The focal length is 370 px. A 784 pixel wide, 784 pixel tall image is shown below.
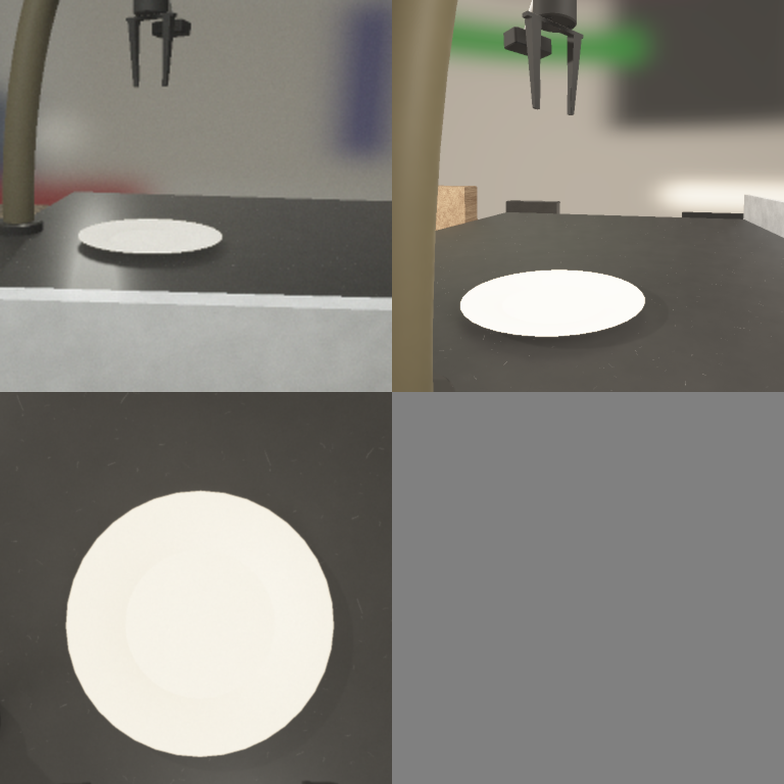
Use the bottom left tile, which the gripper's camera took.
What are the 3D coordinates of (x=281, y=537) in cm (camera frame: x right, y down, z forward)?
(8.2, -4.9, 35.2)

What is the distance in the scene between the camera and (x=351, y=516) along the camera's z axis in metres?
0.364

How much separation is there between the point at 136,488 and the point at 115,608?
0.119 m

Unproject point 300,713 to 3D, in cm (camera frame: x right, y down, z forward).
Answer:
(10.7, 12.8, 37.3)

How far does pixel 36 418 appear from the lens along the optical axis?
35.9 centimetres

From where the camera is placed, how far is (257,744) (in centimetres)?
37.5

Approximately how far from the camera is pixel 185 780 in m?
0.377

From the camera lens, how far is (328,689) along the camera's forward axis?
1.221ft

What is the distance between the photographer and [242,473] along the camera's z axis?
14.23 inches

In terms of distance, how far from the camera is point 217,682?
1.206 ft

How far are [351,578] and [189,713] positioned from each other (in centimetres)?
21.1

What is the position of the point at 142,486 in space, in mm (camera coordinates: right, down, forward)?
(-53, -100, 362)

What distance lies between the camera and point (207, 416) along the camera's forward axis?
1.177 ft

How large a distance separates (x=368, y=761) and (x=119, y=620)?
0.292 m

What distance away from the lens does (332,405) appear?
1.176 feet
